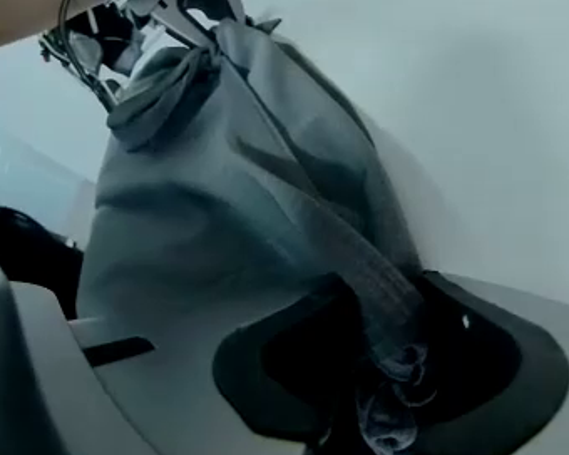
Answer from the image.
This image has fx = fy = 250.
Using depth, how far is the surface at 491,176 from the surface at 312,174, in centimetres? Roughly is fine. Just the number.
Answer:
9
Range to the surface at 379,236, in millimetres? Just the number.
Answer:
115
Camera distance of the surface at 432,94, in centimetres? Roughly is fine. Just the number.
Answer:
11
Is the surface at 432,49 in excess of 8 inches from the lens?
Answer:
nope
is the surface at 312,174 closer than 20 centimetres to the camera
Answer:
yep
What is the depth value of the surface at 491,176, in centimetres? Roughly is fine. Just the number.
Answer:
9
